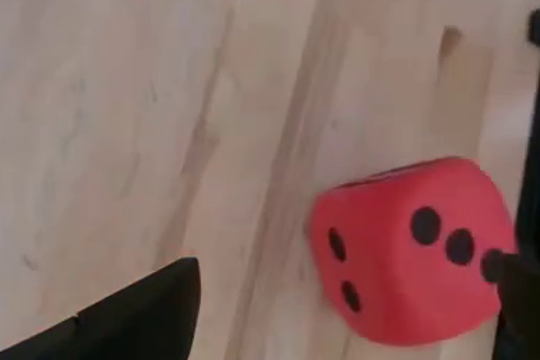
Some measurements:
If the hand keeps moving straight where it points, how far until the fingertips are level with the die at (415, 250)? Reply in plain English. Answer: 0.074 m or so.
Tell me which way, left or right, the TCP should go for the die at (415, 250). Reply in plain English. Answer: Right, judging by the image.
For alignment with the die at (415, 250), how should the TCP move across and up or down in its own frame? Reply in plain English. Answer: You'd move 0.036 m to the right and 0.033 m down.
